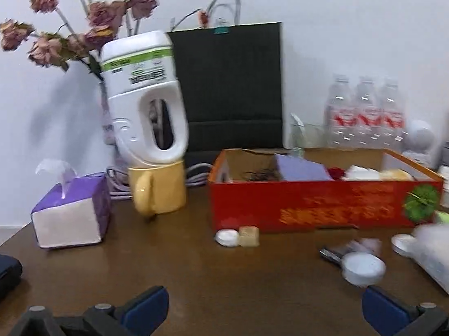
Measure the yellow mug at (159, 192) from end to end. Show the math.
Physical size ≈ 7.2 cm
Opposite edges: (155, 167), (163, 213)
Apparent size = √((163 - 155)² + (213 - 167)²) = 47 px
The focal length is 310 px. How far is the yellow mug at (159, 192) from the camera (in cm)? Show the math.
Depth = focal length × physical size / apparent size = 310 × 7.2 / 47 = 47.5 cm
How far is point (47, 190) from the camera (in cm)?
74.6
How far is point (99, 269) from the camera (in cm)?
31.4
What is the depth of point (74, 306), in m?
0.25
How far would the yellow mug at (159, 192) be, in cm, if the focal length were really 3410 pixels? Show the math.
Depth = focal length × physical size / apparent size = 3410 × 7.2 / 47 = 522.4 cm
